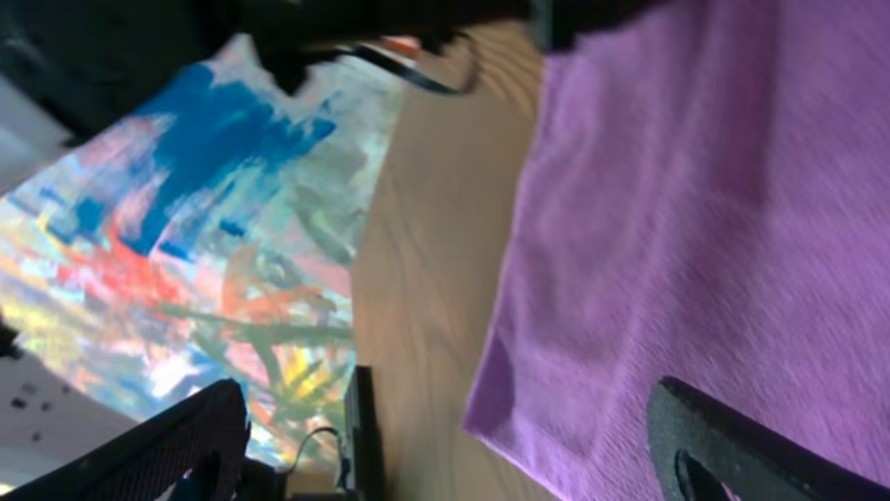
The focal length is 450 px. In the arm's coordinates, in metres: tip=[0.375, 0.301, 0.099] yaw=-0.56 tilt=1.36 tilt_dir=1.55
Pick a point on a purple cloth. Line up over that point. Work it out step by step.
Purple cloth: pixel (697, 270)
Spot straight below the gripper: (782, 448)
Offset right in the picture ≈ -0.008 m
Offset up in the picture ≈ 0.063 m
Picture right, in the arm's axes = (cos(yaw), sin(yaw)) = (cos(-0.56), sin(-0.56)) = (0.847, -0.531)
Picture up, in the arm's axes = (-sin(yaw), cos(yaw)) = (0.531, 0.847)
Move = offset right × picture right + offset up × picture up = -0.008 × (0.847, -0.531) + 0.063 × (0.531, 0.847) = (0.027, 0.058) m
Goal = tip + move = (0.375, 0.301) + (0.027, 0.058) = (0.402, 0.359) m
Distance to move = √(0.027² + 0.058²) = 0.064 m
Lined up already (within 0.02 m)? 0.064 ≥ 0.02, so no
